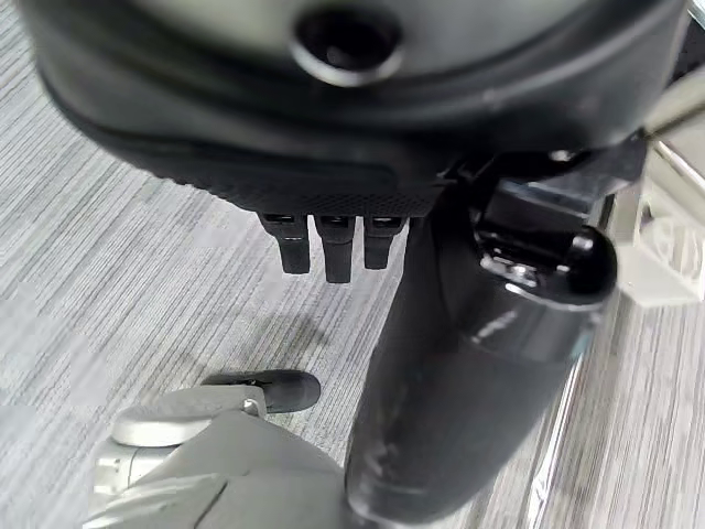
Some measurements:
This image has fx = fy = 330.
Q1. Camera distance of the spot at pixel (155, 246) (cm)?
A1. The depth is 55.3 centimetres.

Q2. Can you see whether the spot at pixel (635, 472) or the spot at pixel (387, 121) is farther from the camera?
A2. The spot at pixel (635, 472) is the farther one.

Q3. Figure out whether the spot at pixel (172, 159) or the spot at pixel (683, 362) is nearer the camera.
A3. That's the spot at pixel (172, 159).

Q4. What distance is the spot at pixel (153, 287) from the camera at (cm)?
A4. Depth: 54.4 centimetres.

